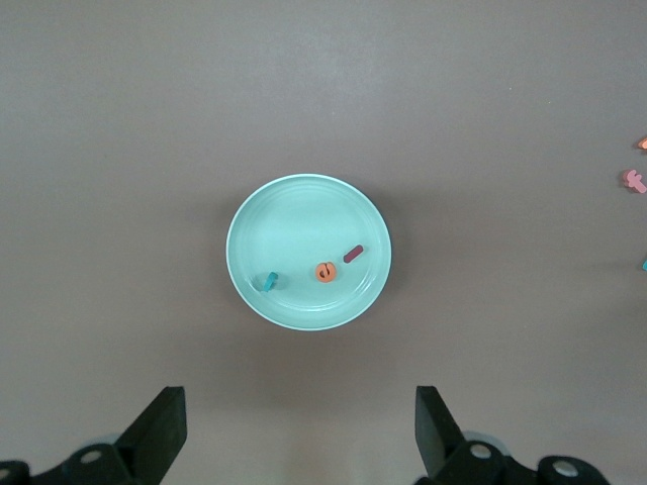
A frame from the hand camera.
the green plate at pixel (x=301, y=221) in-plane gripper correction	Left: 21 mm; up: 65 mm
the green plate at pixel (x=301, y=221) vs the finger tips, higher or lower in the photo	Higher
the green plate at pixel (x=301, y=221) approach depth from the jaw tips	322 mm
